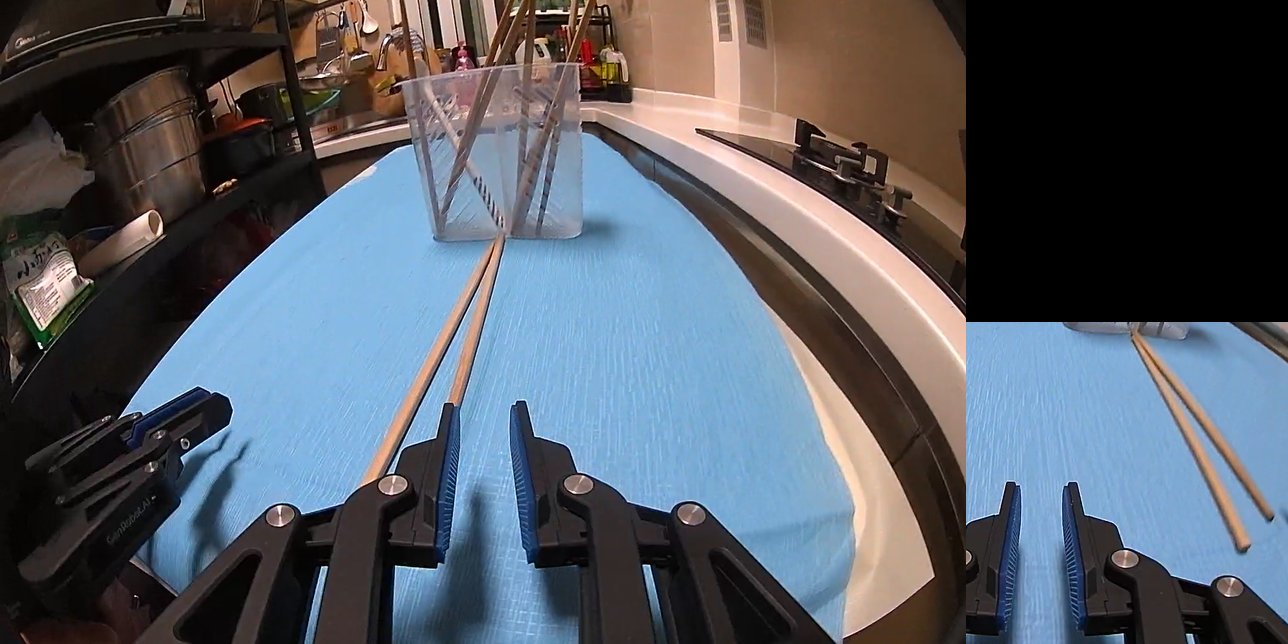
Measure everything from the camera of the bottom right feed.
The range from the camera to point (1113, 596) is 8 centimeters.
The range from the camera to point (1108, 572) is 8 centimeters.
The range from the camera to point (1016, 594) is 13 centimeters.
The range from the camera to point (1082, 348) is 29 centimeters.
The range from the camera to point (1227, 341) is 38 centimeters.
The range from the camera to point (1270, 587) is 16 centimeters.
